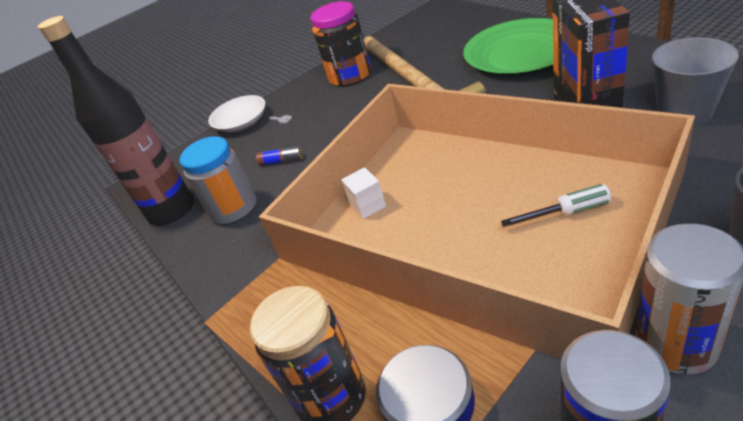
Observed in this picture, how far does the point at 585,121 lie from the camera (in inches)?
26.02

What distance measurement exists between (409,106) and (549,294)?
370 mm

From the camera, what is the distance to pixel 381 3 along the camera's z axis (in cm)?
332.8

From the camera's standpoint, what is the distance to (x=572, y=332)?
1.516 feet

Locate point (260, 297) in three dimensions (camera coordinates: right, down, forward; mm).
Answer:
(-132, 104, 647)

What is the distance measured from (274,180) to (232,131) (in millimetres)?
175

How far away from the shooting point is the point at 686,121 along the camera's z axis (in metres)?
0.593

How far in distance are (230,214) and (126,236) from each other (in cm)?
159.8

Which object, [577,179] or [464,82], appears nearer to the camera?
[577,179]

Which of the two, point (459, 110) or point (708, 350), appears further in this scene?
point (459, 110)

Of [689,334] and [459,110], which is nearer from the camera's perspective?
[689,334]

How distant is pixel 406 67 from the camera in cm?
93.8

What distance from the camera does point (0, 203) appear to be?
259.5cm

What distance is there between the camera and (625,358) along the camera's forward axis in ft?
1.173

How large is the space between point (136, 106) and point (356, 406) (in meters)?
0.488

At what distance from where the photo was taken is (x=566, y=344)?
1.568 feet

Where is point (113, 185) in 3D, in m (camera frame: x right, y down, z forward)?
(-0.441, -0.043, 0.926)
